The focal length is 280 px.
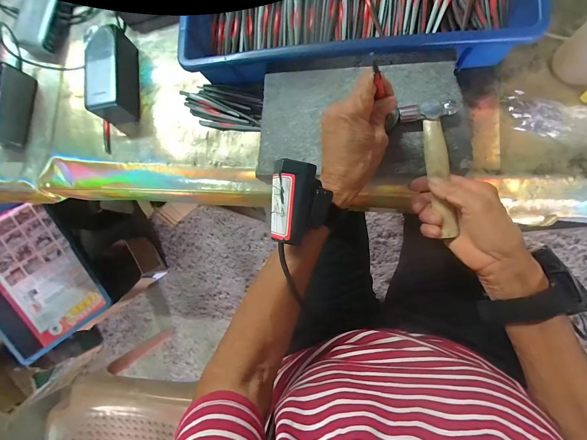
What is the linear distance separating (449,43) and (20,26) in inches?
25.51

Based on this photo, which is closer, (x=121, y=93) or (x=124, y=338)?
(x=121, y=93)

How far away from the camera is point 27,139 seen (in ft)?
1.583

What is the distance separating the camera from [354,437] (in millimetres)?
193

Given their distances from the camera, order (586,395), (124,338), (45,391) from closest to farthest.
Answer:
(586,395) < (45,391) < (124,338)

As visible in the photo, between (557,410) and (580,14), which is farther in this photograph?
(580,14)

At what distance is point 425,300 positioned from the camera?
1.479 ft

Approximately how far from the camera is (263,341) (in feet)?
0.820

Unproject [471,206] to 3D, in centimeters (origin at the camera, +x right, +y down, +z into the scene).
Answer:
(16.7, -1.2, 26.1)

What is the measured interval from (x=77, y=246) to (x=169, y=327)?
15.28 inches

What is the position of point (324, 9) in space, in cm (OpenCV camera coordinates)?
(4.1, -27.5, 36.5)

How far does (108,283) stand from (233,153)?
0.749 meters

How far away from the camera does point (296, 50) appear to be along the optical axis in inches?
13.38

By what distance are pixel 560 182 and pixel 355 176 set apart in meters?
0.295

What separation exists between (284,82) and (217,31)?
14.4cm

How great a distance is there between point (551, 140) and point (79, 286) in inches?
44.60

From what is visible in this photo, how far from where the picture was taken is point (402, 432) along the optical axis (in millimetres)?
198

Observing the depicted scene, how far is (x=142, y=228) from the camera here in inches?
40.42

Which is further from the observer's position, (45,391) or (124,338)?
(124,338)

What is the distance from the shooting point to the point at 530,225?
37.9 centimetres

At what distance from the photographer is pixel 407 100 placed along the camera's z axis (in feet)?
1.071

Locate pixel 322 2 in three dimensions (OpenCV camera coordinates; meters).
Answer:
(0.038, -0.285, 0.364)

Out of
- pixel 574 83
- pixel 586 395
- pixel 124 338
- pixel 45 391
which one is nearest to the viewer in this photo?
pixel 586 395
